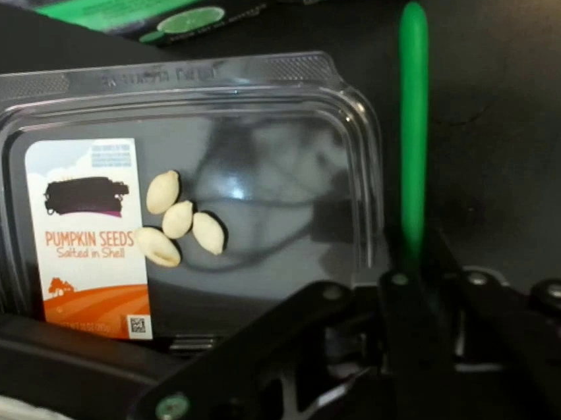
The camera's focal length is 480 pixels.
the spot at pixel <193, 367> or the spot at pixel <205, 88> farther away: The spot at pixel <205, 88>.
the spot at pixel <146, 205> depth (from camera): 21.9 centimetres.
d(the spot at pixel <205, 88>, the spot at pixel <331, 210>): 7.3 centimetres.
less depth (the spot at pixel <127, 253> vs the spot at pixel <545, 219>): The spot at pixel <545, 219>.
the spot at pixel <391, 189> distance from the spot at pixel <127, 253>: 12.1 centimetres.
range to the spot at pixel <331, 210>: 20.3 centimetres.
